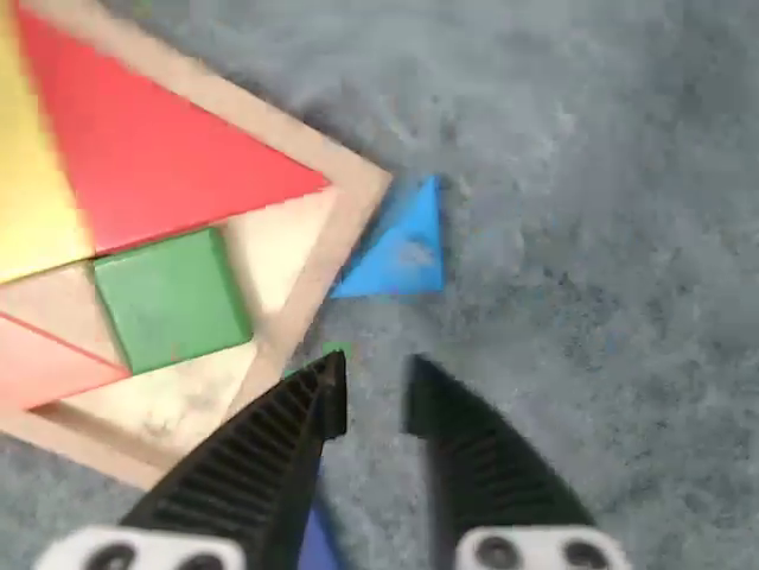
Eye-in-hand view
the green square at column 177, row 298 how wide Around 1.4 in
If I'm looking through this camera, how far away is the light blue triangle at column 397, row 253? Around 6.3 in
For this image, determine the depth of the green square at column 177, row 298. Around 6.1 in
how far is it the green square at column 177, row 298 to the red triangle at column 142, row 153 Around 1.6 in
